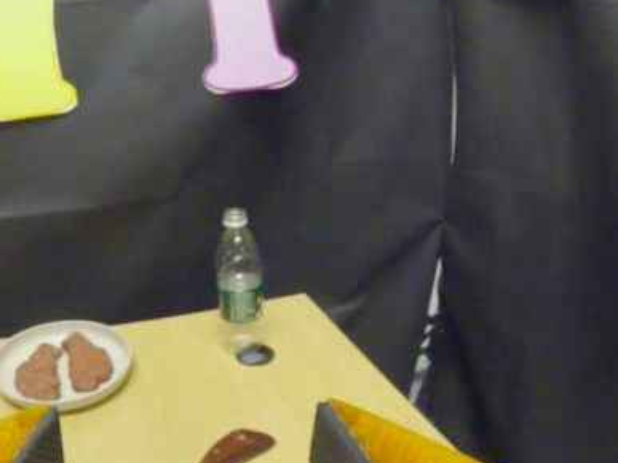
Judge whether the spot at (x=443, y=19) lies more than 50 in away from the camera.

no

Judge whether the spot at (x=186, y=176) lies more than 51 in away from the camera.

no

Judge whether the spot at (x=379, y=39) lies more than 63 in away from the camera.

no

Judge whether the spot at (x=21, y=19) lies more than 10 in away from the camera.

yes

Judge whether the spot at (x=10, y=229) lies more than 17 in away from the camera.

yes

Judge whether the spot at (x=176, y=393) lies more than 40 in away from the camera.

no

